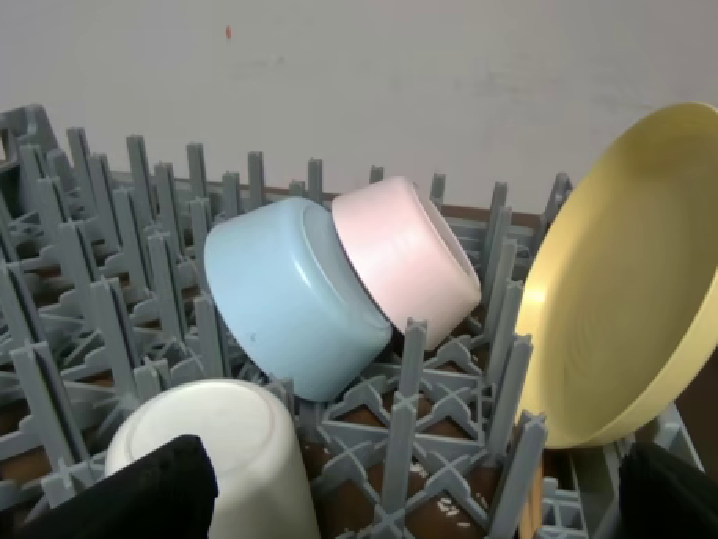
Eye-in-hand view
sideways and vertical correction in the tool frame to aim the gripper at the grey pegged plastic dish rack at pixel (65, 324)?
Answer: Left by 235mm / down by 101mm.
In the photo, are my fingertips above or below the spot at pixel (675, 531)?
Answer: Above.
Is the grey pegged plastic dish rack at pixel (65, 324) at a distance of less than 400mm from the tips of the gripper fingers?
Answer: Yes.
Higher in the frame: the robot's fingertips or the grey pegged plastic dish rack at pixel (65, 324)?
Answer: The grey pegged plastic dish rack at pixel (65, 324).
